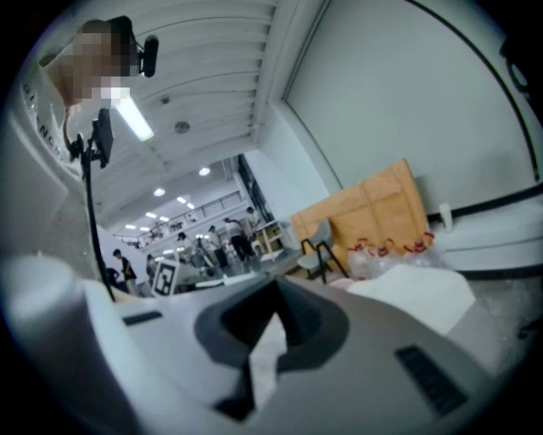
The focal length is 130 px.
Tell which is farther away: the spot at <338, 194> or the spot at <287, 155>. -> spot at <287, 155>
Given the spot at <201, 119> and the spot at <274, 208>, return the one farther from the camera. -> spot at <274, 208>
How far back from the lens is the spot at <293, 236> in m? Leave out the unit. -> 2.56
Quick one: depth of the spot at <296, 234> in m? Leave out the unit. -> 2.41
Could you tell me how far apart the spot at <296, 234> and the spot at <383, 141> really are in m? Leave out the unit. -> 1.98
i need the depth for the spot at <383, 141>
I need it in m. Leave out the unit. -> 0.76
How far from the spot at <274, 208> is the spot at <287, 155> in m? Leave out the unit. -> 1.59
